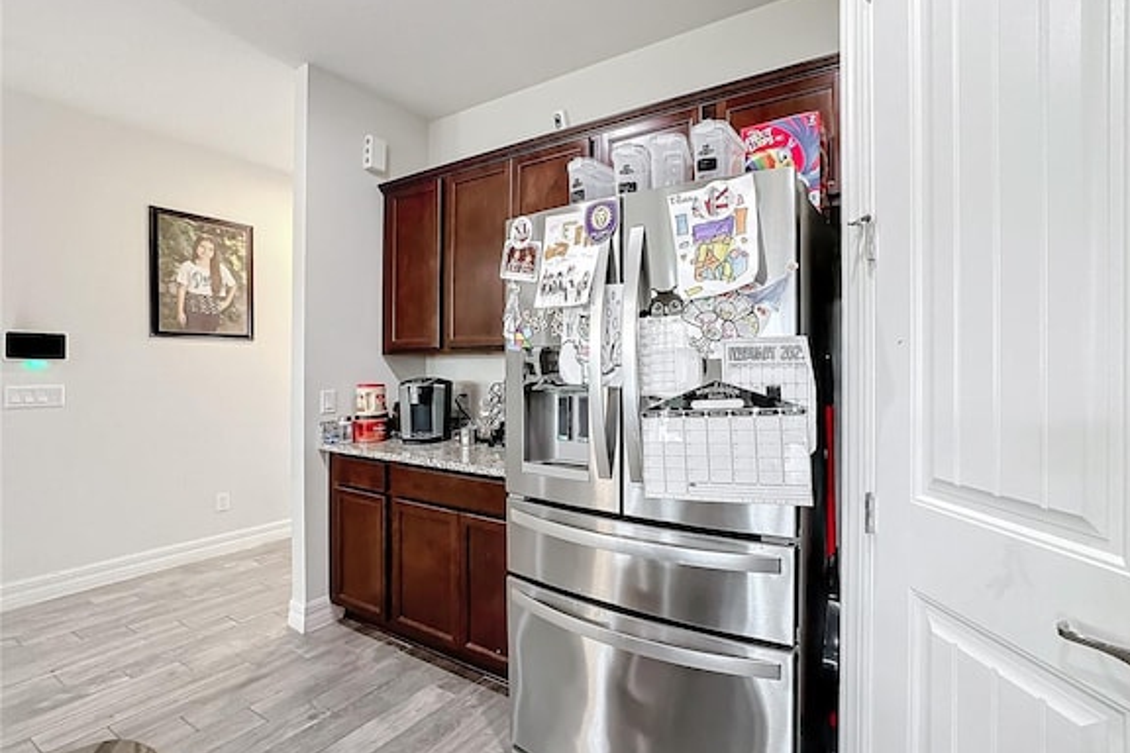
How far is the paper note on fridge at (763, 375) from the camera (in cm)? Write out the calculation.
Opposite edges: (808, 344), (808, 451)
True size ~ 25.4 cm
Size in the image = 451 - 344 = 107 px
Focal length ~ 540 px
Depth = focal length * true size / size in the image = 540 * 25.4 / 107 = 128.2 cm
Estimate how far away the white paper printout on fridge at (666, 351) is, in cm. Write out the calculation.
Opposite edges: (670, 315), (670, 398)
True size ~ 21.9 cm
Size in the image = 398 - 315 = 83 px
Depth = focal length * true size / size in the image = 540 * 21.9 / 83 = 142.5 cm
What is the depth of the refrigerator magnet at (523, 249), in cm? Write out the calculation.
Opposite edges: (525, 215), (518, 282)
True size ~ 21.2 cm
Size in the image = sqrt((525 - 518)**2 + (282 - 215)**2) = 67 px
Depth = focal length * true size / size in the image = 540 * 21.2 / 67 = 170.9 cm
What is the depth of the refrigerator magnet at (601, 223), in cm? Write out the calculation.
Opposite edges: (601, 199), (601, 243)
True size ~ 12.7 cm
Size in the image = 243 - 199 = 44 px
Depth = focal length * true size / size in the image = 540 * 12.7 / 44 = 155.9 cm
